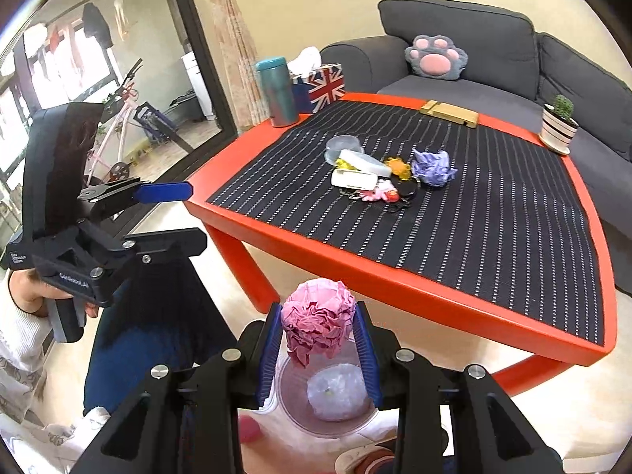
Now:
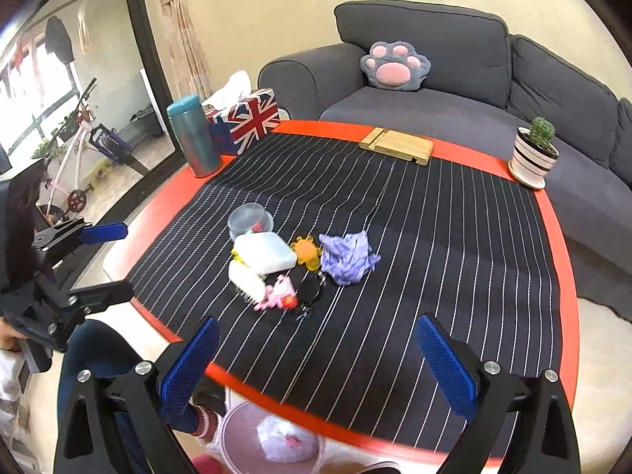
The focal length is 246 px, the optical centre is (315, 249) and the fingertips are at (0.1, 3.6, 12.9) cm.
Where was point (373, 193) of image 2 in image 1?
[438, 140]
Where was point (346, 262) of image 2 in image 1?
[434, 168]
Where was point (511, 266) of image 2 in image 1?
[549, 196]
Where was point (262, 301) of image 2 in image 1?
[370, 193]
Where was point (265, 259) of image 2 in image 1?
[369, 165]
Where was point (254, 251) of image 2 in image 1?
[358, 160]
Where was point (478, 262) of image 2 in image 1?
[525, 190]
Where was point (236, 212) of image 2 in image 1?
[332, 140]
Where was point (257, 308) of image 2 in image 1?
[365, 200]
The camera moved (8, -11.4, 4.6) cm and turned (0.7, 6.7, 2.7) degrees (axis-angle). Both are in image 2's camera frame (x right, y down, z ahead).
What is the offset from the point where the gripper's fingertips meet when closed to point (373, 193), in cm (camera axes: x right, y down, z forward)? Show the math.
In image 1: (438, 140)
Lens distortion: too large to triangulate
Estimated depth ≈ 33.6 cm
Right of the camera ≈ 8.3 cm
Down from the camera ≈ -8.0 cm
Offset = (right, down, depth) - fingertips = (8.3, -8.0, 33.6) - (0.1, 3.6, 12.9) = (8.2, -11.6, 20.7) cm
If I closed now, would that point be between the fingertips? no
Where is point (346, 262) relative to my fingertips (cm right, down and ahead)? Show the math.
In image 1: (434, 168)
Lens distortion: too large to triangulate
Estimated depth ≈ 23.5 cm
Right of the camera = (x - centre x) * depth / focal length = (346 - 315) * 23.5 / 246 = 3.0 cm
Down from the camera = (y - centre y) * depth / focal length = (262 - 249) * 23.5 / 246 = 1.2 cm
Offset = (right, down, depth) - fingertips = (3.0, 1.2, 23.5) - (0.1, 3.6, 12.9) = (2.9, -2.4, 10.6) cm
If I closed now, would that point be between the fingertips? no
